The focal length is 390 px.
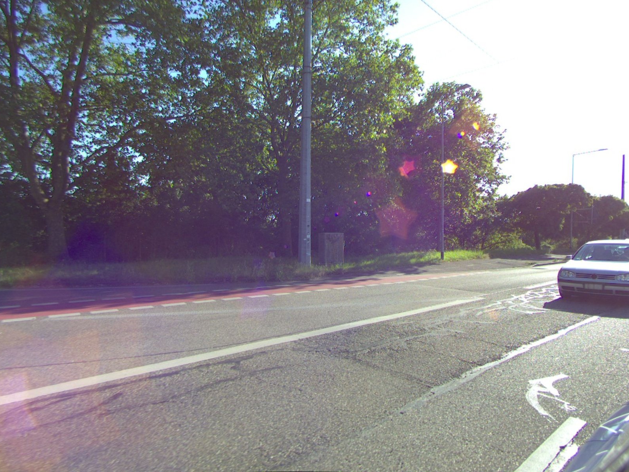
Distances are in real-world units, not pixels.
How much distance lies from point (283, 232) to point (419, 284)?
36.3ft

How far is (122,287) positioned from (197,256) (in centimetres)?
754

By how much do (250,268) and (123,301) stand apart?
616cm

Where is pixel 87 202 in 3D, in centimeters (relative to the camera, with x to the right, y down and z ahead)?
(-1037, -147, 1739)

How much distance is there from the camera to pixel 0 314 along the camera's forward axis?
702 cm

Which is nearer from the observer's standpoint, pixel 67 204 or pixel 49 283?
pixel 49 283

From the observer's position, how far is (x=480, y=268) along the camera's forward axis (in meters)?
18.0

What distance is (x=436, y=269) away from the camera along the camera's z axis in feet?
56.2

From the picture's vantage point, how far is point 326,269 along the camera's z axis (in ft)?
51.0

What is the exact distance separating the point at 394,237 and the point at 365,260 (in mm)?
12213

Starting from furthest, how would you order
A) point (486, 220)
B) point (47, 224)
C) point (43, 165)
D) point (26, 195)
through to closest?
point (486, 220)
point (43, 165)
point (26, 195)
point (47, 224)

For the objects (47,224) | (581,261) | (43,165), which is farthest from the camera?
(43,165)

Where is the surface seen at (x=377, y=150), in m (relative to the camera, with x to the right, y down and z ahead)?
(2.67, -3.49, 16.68)

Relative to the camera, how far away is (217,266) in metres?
14.4

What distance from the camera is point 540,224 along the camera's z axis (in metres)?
33.5

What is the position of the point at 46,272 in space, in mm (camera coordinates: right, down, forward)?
(-8803, 1153, 12479)

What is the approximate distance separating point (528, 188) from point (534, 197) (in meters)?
1.46

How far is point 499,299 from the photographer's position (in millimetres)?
9204

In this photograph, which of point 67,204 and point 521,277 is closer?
point 521,277

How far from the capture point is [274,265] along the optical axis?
14474 mm

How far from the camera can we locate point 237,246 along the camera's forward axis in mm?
20590

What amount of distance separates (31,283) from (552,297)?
47.5 ft
